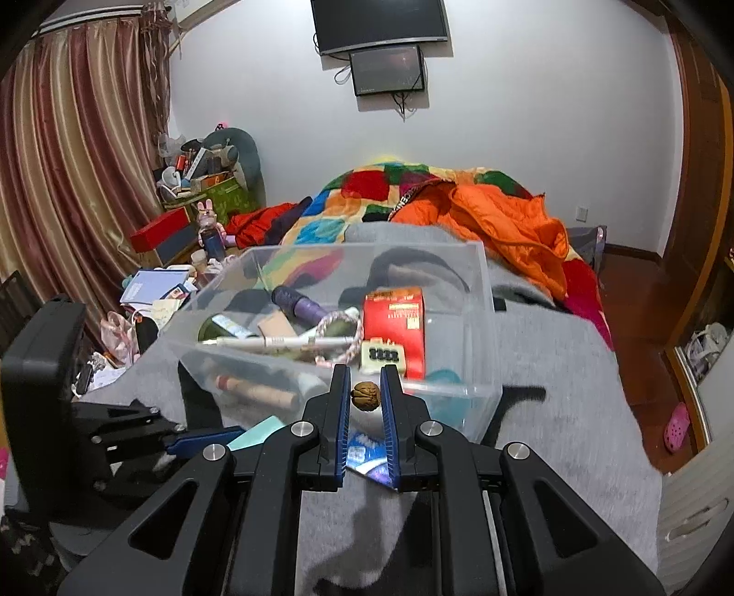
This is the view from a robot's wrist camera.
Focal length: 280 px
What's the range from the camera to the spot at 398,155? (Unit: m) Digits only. 1.590
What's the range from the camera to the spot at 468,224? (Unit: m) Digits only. 0.480
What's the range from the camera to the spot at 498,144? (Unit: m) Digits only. 1.381
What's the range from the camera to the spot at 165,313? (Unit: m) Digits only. 0.715
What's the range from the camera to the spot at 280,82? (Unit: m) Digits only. 1.382
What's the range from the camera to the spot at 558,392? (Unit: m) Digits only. 0.181
